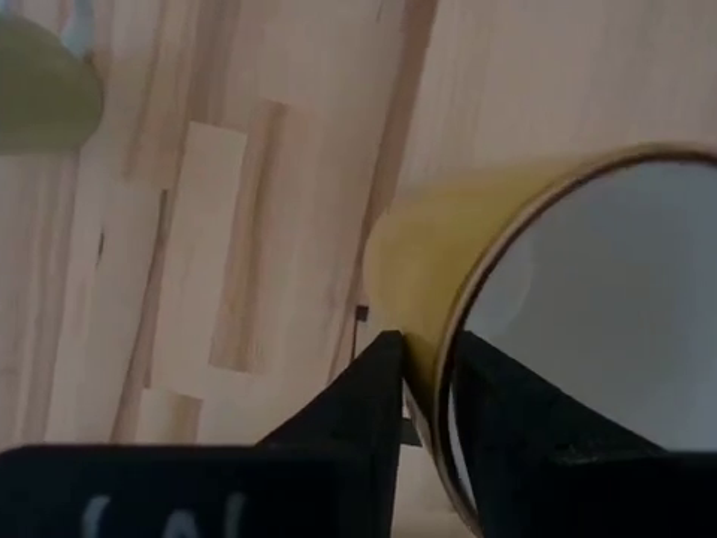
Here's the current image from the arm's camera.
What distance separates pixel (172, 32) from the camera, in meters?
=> 0.338 m
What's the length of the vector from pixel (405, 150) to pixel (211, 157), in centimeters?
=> 13.9 cm
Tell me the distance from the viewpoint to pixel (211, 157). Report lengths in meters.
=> 0.353 m
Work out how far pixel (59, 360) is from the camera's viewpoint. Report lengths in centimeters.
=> 38.4 cm
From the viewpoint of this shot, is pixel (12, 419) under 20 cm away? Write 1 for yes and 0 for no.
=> 0
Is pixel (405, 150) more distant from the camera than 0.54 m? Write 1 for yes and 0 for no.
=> 0
